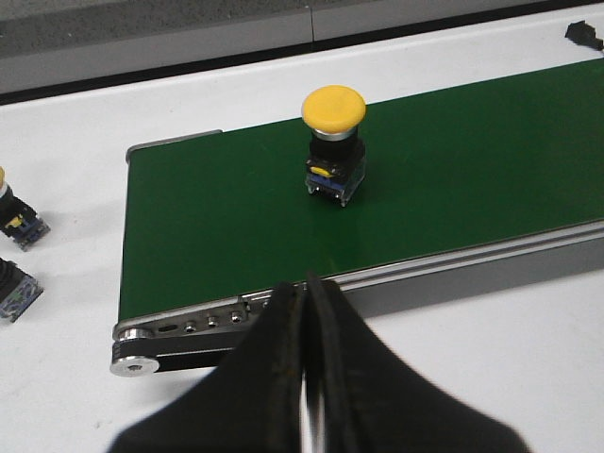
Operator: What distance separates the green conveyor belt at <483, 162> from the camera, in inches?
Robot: 13.1 in
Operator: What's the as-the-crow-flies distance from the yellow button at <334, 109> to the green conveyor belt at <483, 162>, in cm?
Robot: 13.5 cm
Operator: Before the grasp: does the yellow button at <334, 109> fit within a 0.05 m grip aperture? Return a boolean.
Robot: true
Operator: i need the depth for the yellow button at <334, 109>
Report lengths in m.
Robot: 0.262 m
